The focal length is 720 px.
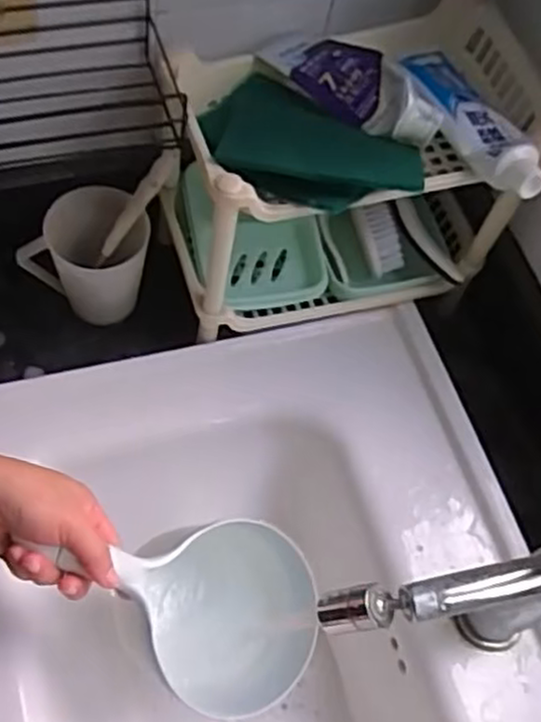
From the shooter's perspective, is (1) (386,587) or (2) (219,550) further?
(2) (219,550)

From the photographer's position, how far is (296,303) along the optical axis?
0.687m

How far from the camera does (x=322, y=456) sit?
0.646 meters

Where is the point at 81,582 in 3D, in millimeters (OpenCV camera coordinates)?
(-116, 136, 419)

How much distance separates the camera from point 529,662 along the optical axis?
0.563m

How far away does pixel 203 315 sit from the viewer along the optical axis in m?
0.646

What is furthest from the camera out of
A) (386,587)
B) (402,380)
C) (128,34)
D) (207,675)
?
(402,380)

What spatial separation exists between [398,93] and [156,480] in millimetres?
356

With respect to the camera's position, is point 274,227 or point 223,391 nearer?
point 223,391

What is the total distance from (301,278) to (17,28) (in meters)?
0.318

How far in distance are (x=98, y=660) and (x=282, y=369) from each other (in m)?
0.311

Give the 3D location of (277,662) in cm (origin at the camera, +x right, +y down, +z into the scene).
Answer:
(0.6, 23.0, 52.8)

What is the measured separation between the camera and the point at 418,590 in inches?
16.78

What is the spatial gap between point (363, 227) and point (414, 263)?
59 millimetres

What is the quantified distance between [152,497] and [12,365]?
196 millimetres

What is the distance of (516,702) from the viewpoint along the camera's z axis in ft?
1.806

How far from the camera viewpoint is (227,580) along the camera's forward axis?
56.9cm

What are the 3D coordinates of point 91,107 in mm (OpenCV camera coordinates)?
(-155, -210, 644)

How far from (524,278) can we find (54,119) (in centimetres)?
43.8

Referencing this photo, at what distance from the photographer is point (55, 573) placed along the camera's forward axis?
414 millimetres

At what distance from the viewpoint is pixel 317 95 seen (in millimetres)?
622

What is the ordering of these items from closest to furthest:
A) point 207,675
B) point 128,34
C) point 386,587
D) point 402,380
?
point 386,587 < point 207,675 < point 128,34 < point 402,380

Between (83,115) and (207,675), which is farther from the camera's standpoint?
(83,115)
